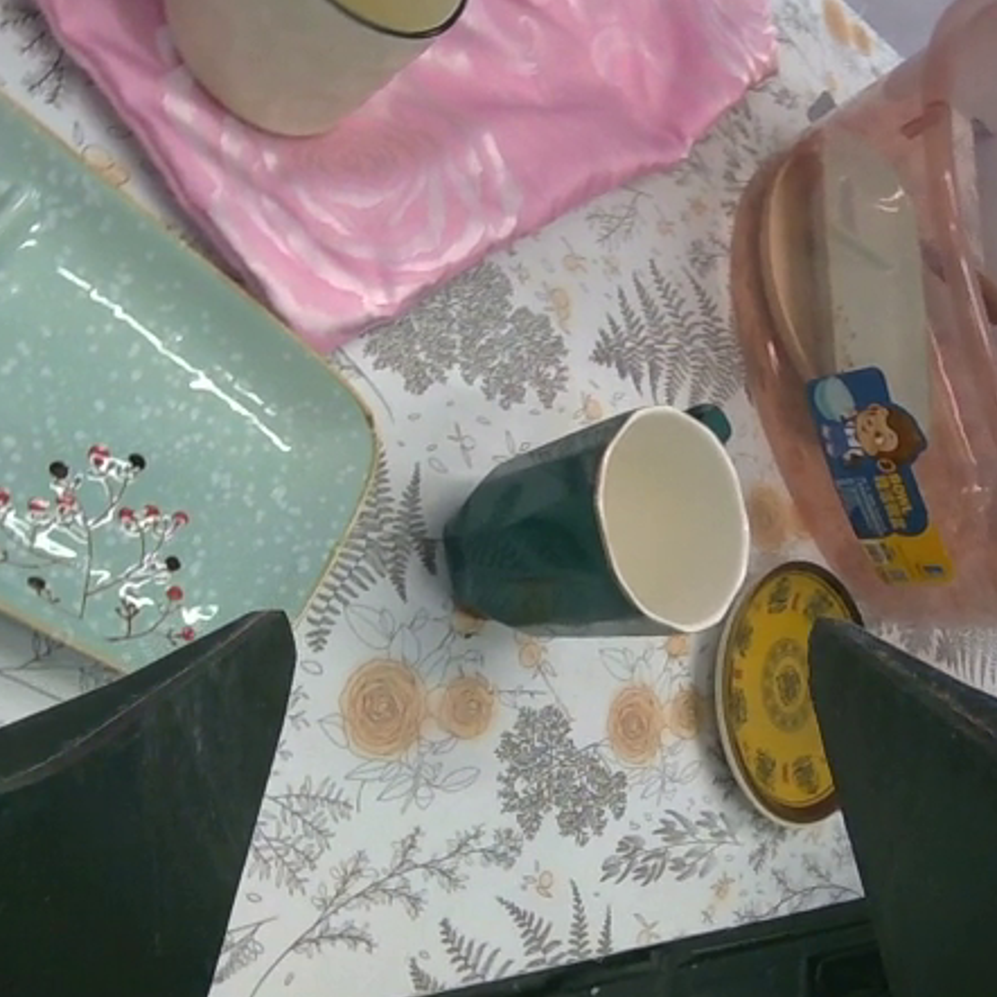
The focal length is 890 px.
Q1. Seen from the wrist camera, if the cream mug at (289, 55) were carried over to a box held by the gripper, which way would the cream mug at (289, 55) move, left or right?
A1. right

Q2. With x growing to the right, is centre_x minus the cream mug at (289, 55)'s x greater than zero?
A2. yes

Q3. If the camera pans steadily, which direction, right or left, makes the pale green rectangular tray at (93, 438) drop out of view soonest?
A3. right

